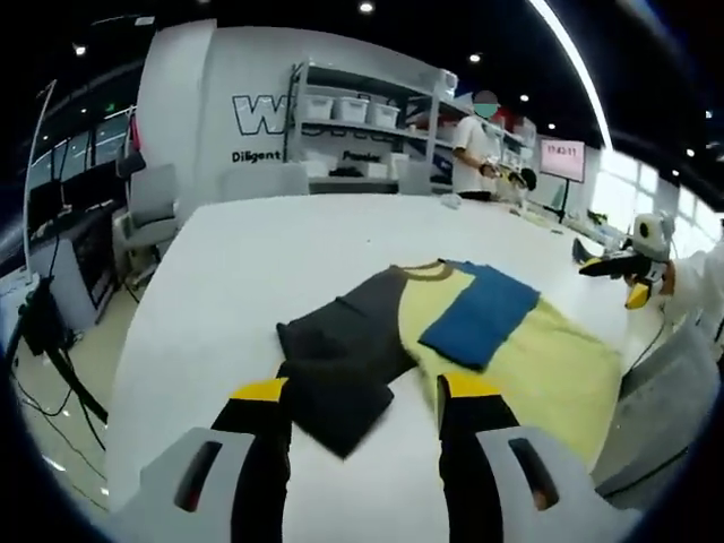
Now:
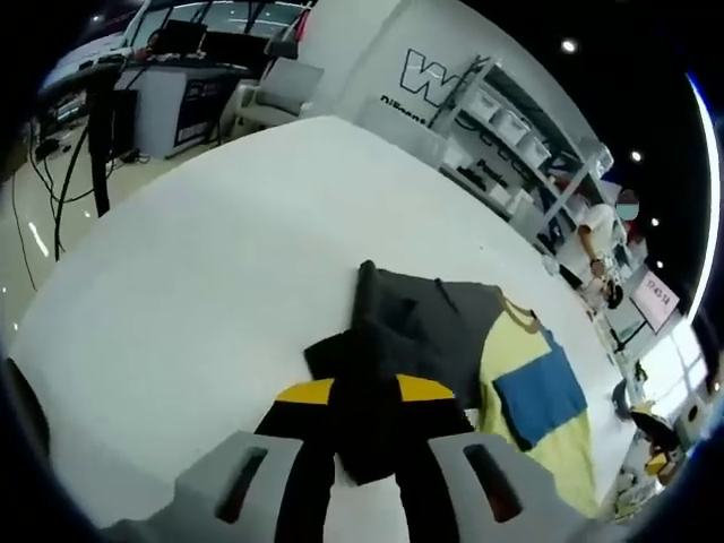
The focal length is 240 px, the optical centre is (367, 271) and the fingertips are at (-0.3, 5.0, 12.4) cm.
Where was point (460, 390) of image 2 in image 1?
[385, 368]
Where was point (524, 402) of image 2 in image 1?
[459, 337]
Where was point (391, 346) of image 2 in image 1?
[315, 381]
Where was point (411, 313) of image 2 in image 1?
[324, 340]
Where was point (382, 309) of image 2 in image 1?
[300, 351]
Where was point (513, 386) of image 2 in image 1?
[441, 331]
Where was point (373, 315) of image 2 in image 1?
[294, 360]
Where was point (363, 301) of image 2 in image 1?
[287, 354]
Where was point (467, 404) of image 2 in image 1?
[395, 372]
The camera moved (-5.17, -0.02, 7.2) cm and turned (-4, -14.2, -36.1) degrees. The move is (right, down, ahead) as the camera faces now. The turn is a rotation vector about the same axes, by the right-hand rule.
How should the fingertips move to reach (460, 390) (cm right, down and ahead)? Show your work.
Match in image 1: (385, 368)
Lens distortion: too large to triangulate
Depth ≈ 16.2 cm
Right of the camera ≈ 7.4 cm
Down from the camera ≈ 9.4 cm
From the fingertips = (right, down, depth) - fingertips = (7.4, 9.4, 16.2) - (-0.3, 5.0, 12.4) = (7.7, 4.4, 3.8) cm
If I closed now, would that point be between the fingertips? no
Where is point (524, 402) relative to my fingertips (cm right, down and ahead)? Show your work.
Match in image 1: (459, 337)
Lens distortion: too large to triangulate
Depth ≈ 18.4 cm
Right of the camera ≈ 16.5 cm
Down from the camera ≈ 13.8 cm
From the fingertips = (right, down, depth) - fingertips = (16.5, 13.8, 18.4) - (-0.3, 5.0, 12.4) = (16.8, 8.8, 6.0) cm
If I closed now, would that point be between the fingertips? no
